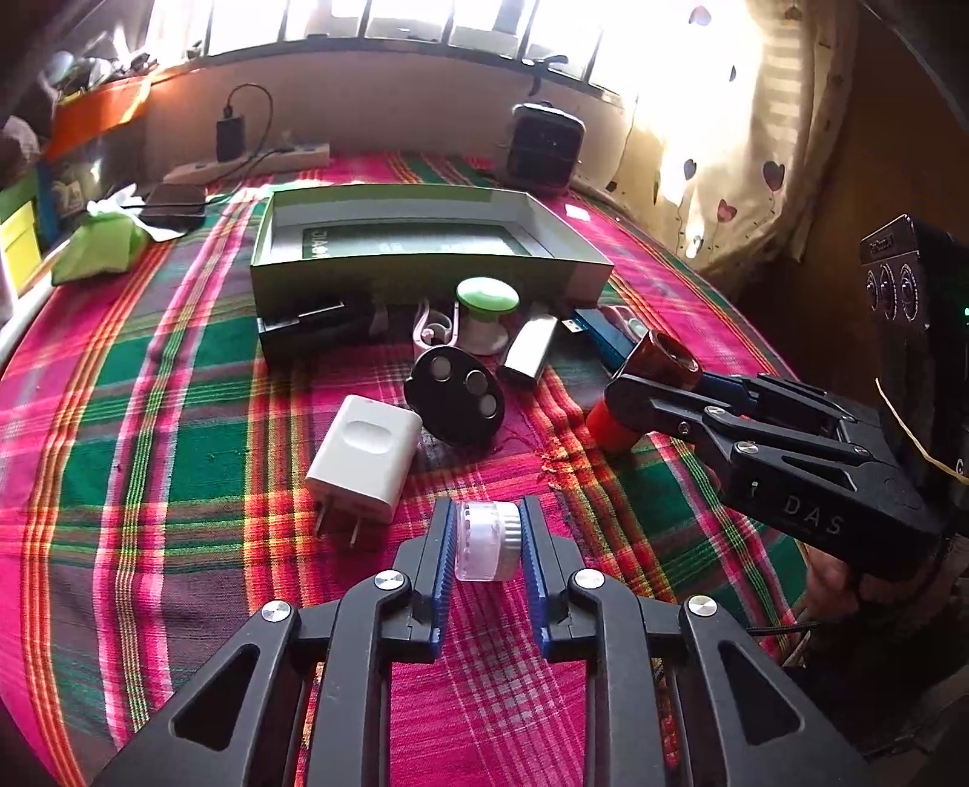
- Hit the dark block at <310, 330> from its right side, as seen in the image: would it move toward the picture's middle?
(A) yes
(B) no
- B
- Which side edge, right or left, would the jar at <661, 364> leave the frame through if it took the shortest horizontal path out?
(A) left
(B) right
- B
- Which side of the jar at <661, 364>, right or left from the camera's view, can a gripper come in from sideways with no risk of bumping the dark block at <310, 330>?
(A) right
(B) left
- A
